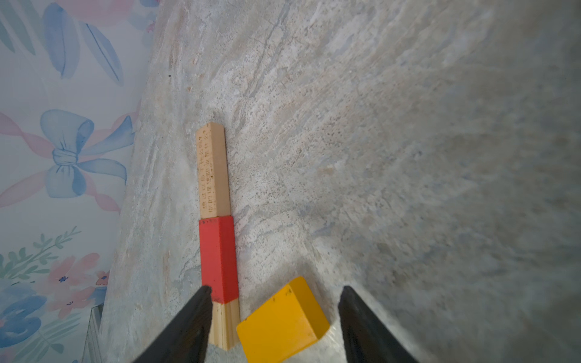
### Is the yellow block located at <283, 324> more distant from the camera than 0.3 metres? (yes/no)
No.

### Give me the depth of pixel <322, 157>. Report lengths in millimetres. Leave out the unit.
123

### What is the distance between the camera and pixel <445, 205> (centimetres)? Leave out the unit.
8.7

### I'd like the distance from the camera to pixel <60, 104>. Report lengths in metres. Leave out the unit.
0.314

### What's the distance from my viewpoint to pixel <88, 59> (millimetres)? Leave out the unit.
318

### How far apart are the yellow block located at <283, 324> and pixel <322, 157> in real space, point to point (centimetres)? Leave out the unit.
9.4

